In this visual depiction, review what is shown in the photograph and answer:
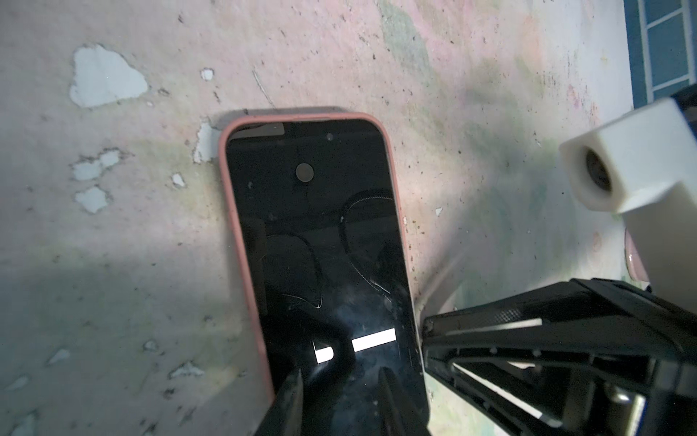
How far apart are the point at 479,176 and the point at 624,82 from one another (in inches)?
14.98

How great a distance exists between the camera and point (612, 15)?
0.324 m

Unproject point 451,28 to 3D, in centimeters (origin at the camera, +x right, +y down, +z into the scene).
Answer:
(7.7, -13.3, 16.6)

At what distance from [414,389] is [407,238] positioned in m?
0.074

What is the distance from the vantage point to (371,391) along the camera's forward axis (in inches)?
4.50

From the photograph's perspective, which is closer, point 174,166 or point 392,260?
point 174,166

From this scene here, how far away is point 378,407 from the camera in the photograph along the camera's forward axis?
4.55 inches

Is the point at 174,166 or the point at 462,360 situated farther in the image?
the point at 462,360

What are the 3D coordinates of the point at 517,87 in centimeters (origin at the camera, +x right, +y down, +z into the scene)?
(15.0, -11.8, 20.6)

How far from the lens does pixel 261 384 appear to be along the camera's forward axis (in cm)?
10.1

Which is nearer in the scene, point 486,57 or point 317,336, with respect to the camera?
point 317,336

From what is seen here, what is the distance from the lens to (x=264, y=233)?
0.098 metres

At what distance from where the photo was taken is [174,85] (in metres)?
0.089

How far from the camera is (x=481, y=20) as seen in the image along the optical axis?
183 mm

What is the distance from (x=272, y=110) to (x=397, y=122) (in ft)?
0.237

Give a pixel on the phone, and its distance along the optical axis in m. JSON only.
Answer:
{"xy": [320, 245], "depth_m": 0.107}

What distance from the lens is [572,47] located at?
0.261m

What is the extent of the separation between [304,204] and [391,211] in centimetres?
4.6
